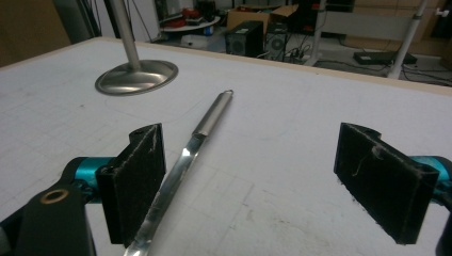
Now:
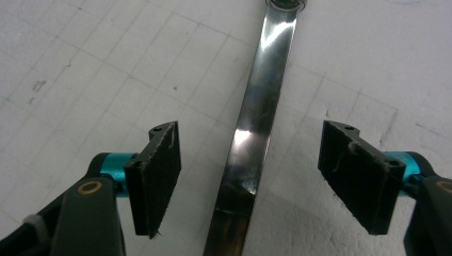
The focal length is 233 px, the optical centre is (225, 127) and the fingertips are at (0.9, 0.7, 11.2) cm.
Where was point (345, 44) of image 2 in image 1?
[232, 155]
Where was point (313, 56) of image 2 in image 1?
[214, 160]
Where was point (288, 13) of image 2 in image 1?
[199, 140]
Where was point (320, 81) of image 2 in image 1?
[215, 171]
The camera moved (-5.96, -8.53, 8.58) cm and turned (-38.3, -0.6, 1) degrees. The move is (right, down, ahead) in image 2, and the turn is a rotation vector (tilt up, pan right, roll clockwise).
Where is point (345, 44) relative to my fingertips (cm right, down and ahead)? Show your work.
In image 1: (232, 155)
Lens distortion: small
Without the rotation = (232, 155) rotated by (38.3, 0.6, -1) degrees = (235, -16)
Parallax in x = 235 - 345 = -110 px
Pixels from centre = 235 - 225 = 10 px
Depth = (focal length * move right - pixels from centre * move ahead) / parallax = (233 * (-5.96) - 10 * 8.58) / (-110) = (-1388.68 - 85.8) / (-110) = -1474.48 / (-110) = 13.4 cm
Right of the camera = (x - centre x) * depth / focal length = (345 - 225) * 13.4 / 233 = 6.9 cm
Down from the camera = (y - centre y) * depth / focal length = (44 - 127) * 13.4 / 233 = -4.8 cm
From the fingertips = (right, down, depth) - fingertips = (6.9, -4.8, 13.4) - (0.9, 0.7, 11.2) = (6.0, -5.5, 2.2) cm
Would closing now pinch that exact spot? no
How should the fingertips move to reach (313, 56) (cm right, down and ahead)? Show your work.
In image 1: (214, 160)
Lens distortion: small
Without the rotation = (214, 160) rotated by (38.3, 0.6, -1) degrees = (214, -9)
Parallax in x = 214 - 313 = -99 px
Pixels from centre = 214 - 225 = -11 px
Depth = (focal length * move right - pixels from centre * move ahead) / parallax = (233 * (-5.96) - (-11) * 8.58) / (-99) = (-1388.68 - (-94.38)) / (-99) = -1294.3 / (-99) = 13.1 cm
Right of the camera = (x - centre x) * depth / focal length = (313 - 225) * 13.1 / 233 = 4.9 cm
Down from the camera = (y - centre y) * depth / focal length = (56 - 127) * 13.1 / 233 = -4.0 cm
From the fingertips = (right, down, depth) - fingertips = (4.9, -4.0, 13.1) - (0.9, 0.7, 11.2) = (4.0, -4.7, 1.9) cm
Would closing now pinch that exact spot? no
